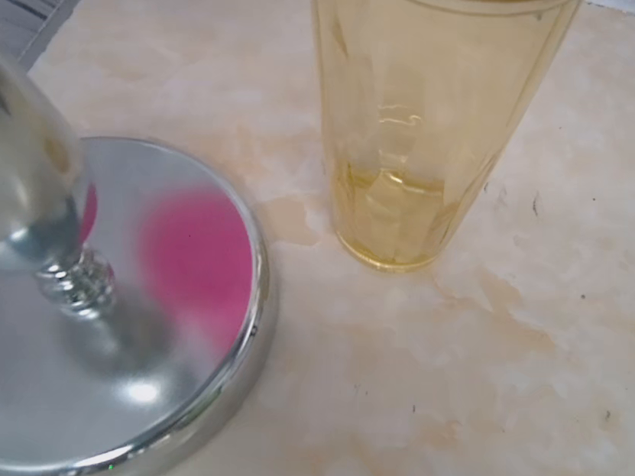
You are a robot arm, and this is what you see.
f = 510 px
Give me the range from the camera to the spot at pixel [574, 282].
=> 9.1 inches
i need the depth for the spot at pixel [565, 171]
=> 10.3 inches
Need the camera-distance difference: the spot at pixel [542, 346] minus the spot at pixel [171, 399].
=> 1.4 inches
Check whether the distance from the camera to the spot at pixel [266, 400] is below 5 inches. (yes/no)
=> No
Straight-line distance, the spot at pixel [266, 400] to the spot at pixel [574, 282]?
=> 5.9 inches
Distance of the spot at pixel [398, 233] from the lens?
=> 8.0 inches
Could you estimate how far the spot at pixel [315, 357] is from the camera?
=> 8.2 inches
